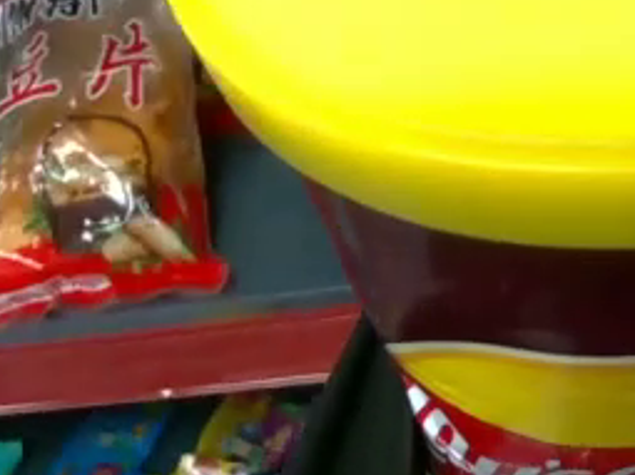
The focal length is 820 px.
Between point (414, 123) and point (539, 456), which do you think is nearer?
point (414, 123)

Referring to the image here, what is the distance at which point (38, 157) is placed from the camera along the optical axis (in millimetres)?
475

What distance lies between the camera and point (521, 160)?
0.044 meters

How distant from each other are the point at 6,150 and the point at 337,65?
0.468 m

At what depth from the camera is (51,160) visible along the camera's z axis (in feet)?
1.540

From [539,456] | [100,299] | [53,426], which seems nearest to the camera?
[539,456]

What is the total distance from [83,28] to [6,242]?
0.125m

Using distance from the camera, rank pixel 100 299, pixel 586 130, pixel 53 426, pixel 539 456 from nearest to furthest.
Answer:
pixel 586 130 < pixel 539 456 < pixel 100 299 < pixel 53 426

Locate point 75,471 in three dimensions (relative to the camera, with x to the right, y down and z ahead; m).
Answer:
(-0.247, 0.248, 0.904)

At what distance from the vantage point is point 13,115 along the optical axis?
0.490 metres

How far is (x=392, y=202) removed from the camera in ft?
0.163

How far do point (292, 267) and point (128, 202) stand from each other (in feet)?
0.291

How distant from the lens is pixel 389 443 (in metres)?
0.083

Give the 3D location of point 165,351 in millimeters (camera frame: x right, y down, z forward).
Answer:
(-74, 59, 435)

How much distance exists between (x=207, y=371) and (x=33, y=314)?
0.349ft

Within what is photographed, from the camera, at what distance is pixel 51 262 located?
0.463 m

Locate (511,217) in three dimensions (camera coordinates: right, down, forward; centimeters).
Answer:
(1.1, -0.1, 4.6)

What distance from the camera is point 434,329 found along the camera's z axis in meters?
0.061

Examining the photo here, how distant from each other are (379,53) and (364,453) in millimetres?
46

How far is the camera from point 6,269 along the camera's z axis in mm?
473

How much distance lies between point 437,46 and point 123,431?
948 millimetres

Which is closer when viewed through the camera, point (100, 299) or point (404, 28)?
point (404, 28)
